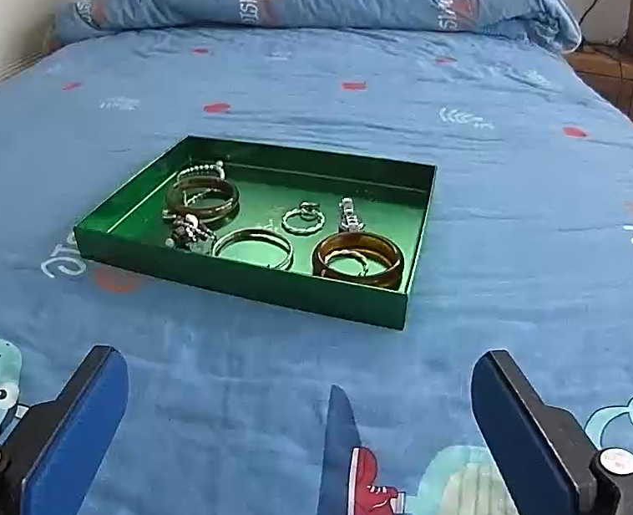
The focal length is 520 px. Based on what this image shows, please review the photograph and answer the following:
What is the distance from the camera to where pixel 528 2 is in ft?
4.014

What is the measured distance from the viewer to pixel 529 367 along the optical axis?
0.344m

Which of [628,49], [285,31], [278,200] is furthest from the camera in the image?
[628,49]

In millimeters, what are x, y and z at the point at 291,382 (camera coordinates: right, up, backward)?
(-16, -84, -338)

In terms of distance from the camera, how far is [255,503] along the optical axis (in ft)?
0.877

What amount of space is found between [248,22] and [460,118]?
0.813 metres

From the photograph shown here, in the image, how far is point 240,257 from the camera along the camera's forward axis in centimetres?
45.2

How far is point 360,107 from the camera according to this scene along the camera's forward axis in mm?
775

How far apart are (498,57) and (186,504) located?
1169 mm

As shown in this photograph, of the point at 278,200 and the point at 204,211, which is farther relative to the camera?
the point at 278,200

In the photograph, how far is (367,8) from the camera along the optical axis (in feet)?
4.171

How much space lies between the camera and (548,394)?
323 mm

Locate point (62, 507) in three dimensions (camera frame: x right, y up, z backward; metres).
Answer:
(-0.043, -0.044, -0.073)

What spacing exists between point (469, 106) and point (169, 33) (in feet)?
2.996

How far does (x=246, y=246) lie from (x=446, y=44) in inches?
38.34

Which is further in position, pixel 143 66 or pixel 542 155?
pixel 143 66

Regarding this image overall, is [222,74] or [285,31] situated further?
[285,31]

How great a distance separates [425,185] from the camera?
541 millimetres

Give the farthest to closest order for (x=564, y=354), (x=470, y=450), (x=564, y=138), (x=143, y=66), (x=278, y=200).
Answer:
(x=143, y=66) > (x=564, y=138) > (x=278, y=200) > (x=564, y=354) > (x=470, y=450)

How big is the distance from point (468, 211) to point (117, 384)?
0.463 m

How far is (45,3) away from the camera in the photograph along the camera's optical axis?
1559 millimetres

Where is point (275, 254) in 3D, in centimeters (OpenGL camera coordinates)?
(-3.6, 0.2, -45.6)

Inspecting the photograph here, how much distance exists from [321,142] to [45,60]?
972 millimetres
